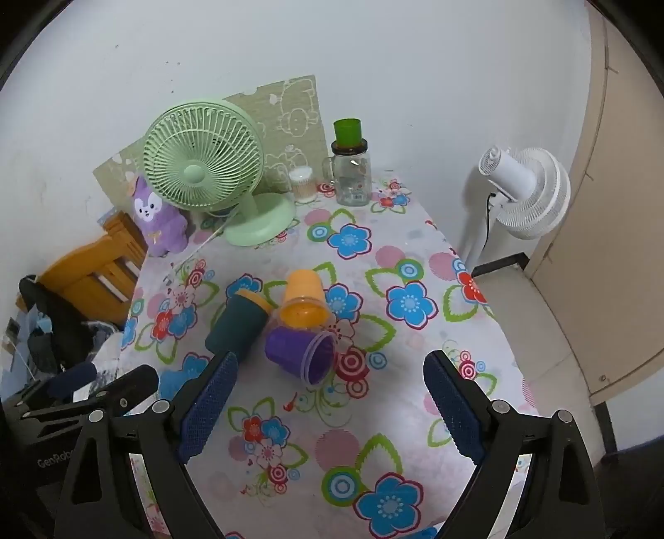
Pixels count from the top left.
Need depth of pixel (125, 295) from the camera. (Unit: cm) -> Approximately 69.7 centimeters
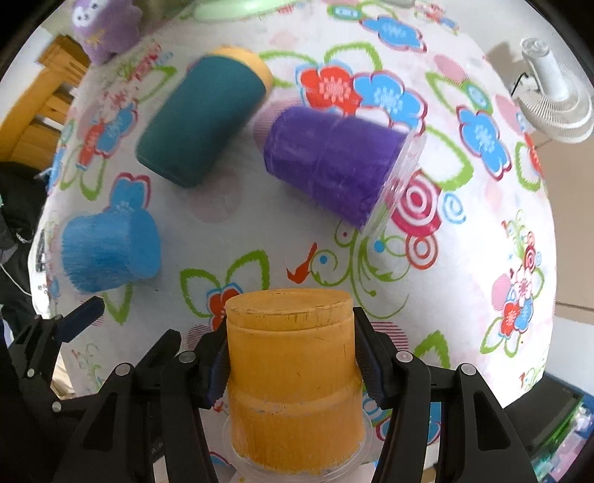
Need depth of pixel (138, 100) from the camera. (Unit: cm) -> Approximately 17.8 centimeters
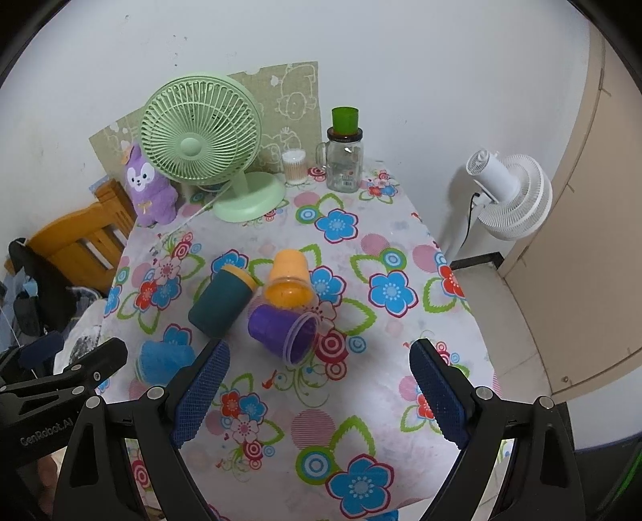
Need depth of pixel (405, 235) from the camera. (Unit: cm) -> Approximately 45.5 centimeters
